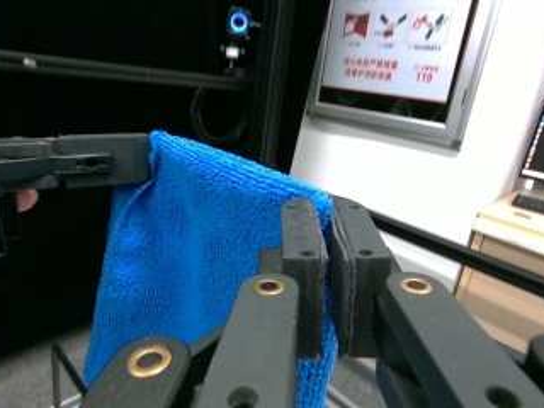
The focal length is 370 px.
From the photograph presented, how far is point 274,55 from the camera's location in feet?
3.985

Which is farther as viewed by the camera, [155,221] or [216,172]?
[155,221]

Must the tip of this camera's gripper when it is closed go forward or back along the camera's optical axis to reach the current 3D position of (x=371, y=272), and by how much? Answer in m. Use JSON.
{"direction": "back", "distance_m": 0.035}

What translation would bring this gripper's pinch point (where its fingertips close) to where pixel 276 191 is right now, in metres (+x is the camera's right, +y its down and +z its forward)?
(-0.012, -0.011, 0.022)

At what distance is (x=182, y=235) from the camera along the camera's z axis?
0.613 ft

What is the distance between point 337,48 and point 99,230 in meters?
1.058

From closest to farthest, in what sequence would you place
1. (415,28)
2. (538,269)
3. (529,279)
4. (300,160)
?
(529,279) < (538,269) < (415,28) < (300,160)

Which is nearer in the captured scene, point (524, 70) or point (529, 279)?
point (529, 279)

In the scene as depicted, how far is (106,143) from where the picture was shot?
0.598 feet

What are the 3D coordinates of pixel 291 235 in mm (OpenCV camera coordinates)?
(5, 7, 88)

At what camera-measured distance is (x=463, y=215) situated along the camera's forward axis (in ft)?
3.772

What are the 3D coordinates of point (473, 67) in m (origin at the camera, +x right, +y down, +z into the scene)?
(0.590, -0.401, 1.052)

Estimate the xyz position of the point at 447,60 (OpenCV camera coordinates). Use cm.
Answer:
(53.7, -43.8, 109.9)

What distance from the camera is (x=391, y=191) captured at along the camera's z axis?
4.283ft

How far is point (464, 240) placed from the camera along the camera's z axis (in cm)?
115.9

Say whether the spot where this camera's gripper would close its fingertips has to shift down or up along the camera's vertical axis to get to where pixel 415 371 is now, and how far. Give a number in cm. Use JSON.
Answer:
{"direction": "down", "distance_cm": 2.0}

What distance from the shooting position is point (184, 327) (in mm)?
191

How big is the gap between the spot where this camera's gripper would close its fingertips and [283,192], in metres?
0.024

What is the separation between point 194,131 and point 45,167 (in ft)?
3.871

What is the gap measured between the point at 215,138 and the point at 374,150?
0.582 meters

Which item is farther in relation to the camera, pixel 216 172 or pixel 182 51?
pixel 182 51

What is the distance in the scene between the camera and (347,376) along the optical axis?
1.409 m

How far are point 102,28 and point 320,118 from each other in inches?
31.91

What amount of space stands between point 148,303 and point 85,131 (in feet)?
3.341

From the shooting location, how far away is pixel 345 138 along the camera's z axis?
55.45 inches

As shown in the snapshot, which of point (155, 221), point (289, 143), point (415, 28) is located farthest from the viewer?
point (289, 143)

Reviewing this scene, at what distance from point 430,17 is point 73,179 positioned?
1228 millimetres
